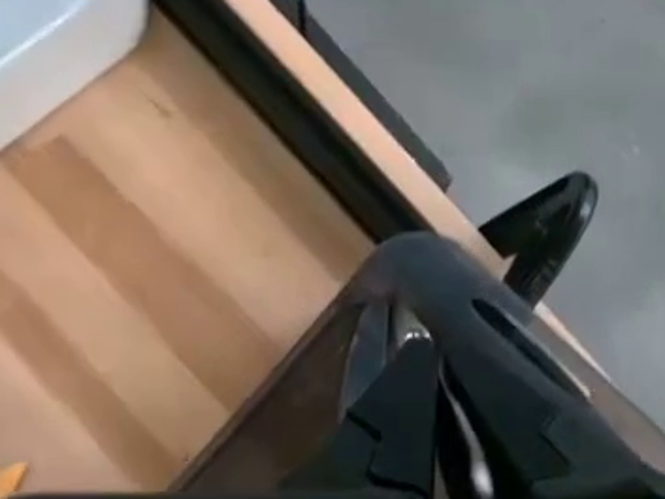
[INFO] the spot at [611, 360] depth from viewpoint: 122.7 cm
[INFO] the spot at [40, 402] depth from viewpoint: 24.8 cm
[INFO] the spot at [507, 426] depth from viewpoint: 6.9 cm
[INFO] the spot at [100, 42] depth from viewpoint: 25.5 cm
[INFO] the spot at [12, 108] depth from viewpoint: 24.4 cm
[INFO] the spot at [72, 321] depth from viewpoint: 25.7 cm
